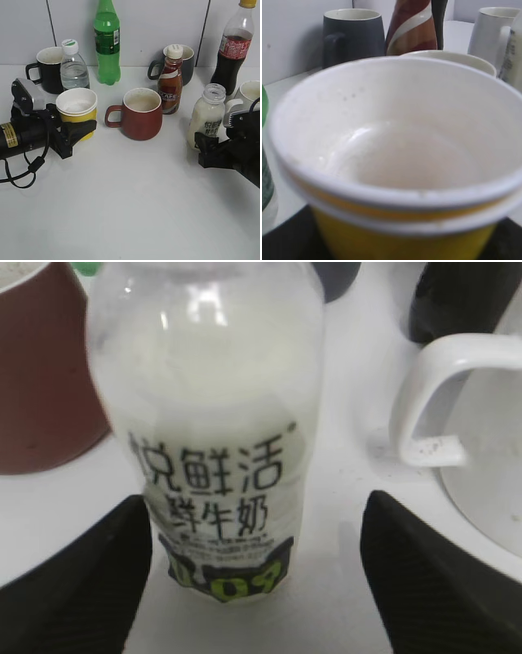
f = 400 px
> Forward distance along the gripper's axis, fingertips to the white mug at [481, 467]? (in cm) Round it.
4 cm
> Where does the white mug at [481, 467] sit, left or right, with respect to the gripper?
Right
